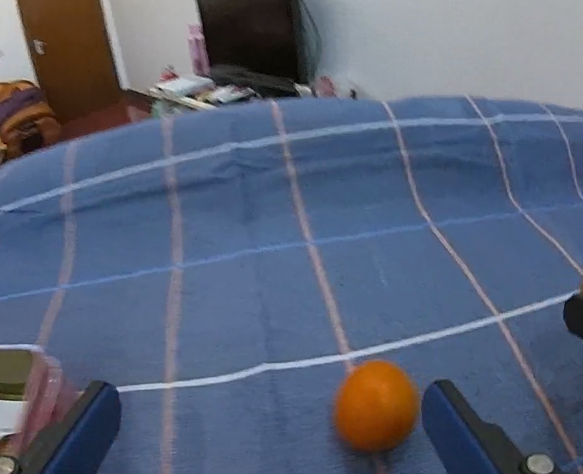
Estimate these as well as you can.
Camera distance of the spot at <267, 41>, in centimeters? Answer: 148.8
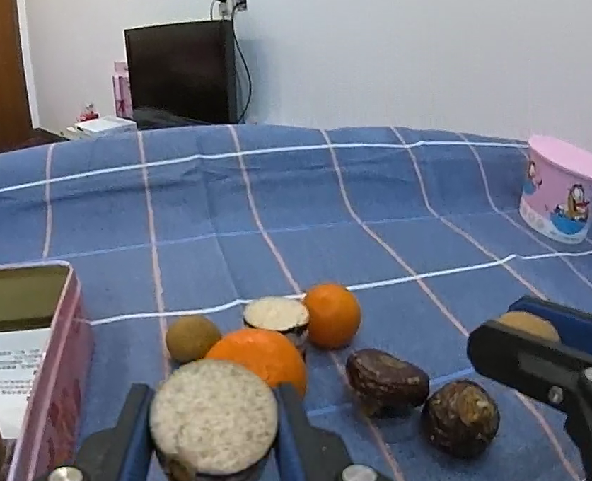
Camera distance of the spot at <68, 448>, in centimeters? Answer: 14.5
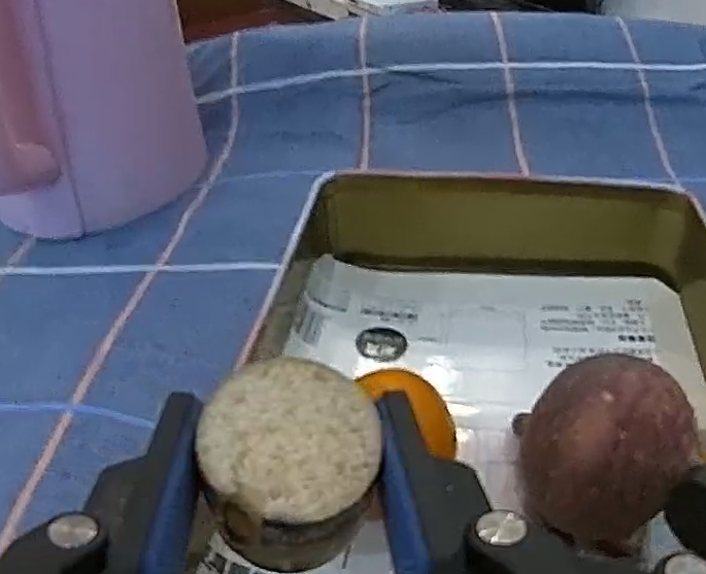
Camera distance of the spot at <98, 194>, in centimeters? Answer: 30.5
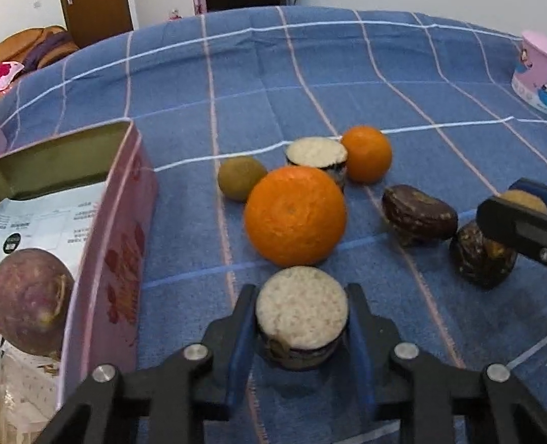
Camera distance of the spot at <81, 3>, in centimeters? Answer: 255.8
